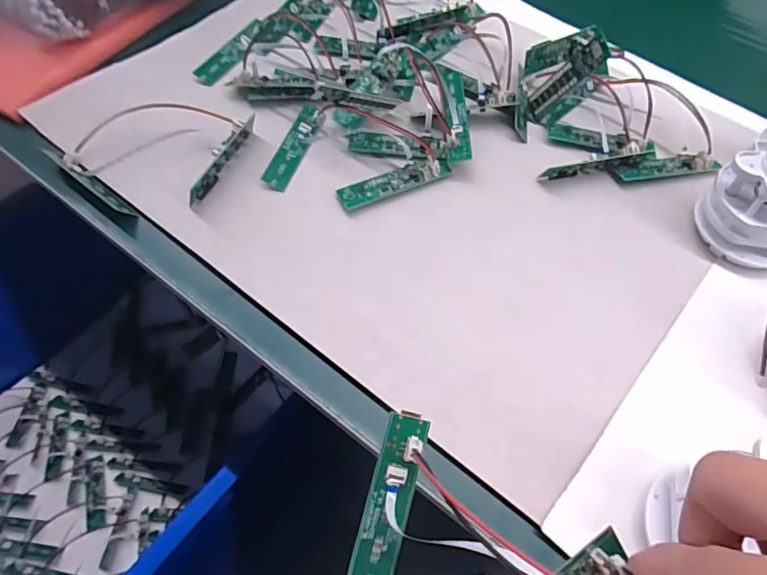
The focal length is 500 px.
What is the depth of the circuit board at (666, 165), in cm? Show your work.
Endpoints: (612, 174), (719, 162)
True size ≈ 7.9 cm
Apparent size = sqrt((719 - 612)^2 + (174 - 162)^2) = 108 px
Depth = focal length * true size / apparent size = 500 * 7.9 / 108 = 36.6 cm
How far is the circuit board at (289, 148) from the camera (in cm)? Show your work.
Endpoints: (316, 107), (270, 188)
True size ≈ 6.8 cm
Apparent size = sqrt((316 - 270)^2 + (188 - 107)^2) = 93 px
Depth = focal length * true size / apparent size = 500 * 6.8 / 93 = 36.6 cm
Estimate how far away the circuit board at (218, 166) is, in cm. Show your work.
Endpoints: (254, 114), (190, 206)
True size ≈ 7.9 cm
Apparent size = sqrt((254 - 190)^2 + (206 - 114)^2) = 112 px
Depth = focal length * true size / apparent size = 500 * 7.9 / 112 = 35.3 cm
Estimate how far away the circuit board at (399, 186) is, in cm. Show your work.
Endpoints: (339, 202), (447, 163)
True size ≈ 8.1 cm
Apparent size = sqrt((447 - 339)^2 + (202 - 163)^2) = 115 px
Depth = focal length * true size / apparent size = 500 * 8.1 / 115 = 35.2 cm
